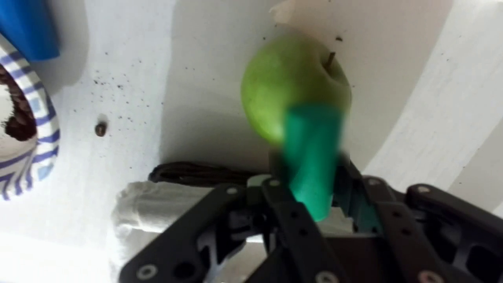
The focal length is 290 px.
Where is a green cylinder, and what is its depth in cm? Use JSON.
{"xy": [312, 134], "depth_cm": 14.0}
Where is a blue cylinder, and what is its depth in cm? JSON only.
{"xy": [29, 29], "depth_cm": 17.5}
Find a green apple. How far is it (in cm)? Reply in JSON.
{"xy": [283, 79], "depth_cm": 16.8}
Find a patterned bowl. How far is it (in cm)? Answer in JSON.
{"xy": [45, 118], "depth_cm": 18.9}
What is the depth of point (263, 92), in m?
0.175
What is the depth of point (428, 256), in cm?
7.6
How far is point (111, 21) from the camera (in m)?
0.198
